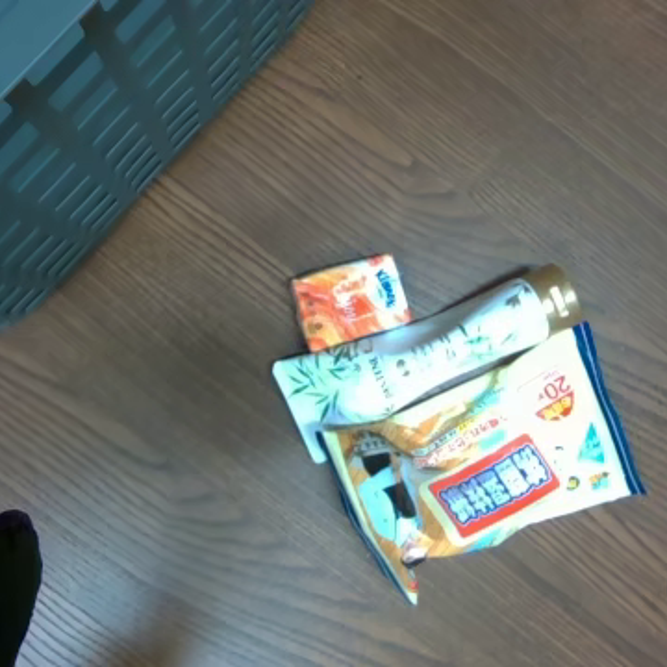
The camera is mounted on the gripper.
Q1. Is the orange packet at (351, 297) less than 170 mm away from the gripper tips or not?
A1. Nope

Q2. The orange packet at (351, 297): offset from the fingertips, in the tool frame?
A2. Right 2 mm, down 87 mm, forward 315 mm

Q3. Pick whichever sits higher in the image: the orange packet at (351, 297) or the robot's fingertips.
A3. The orange packet at (351, 297)

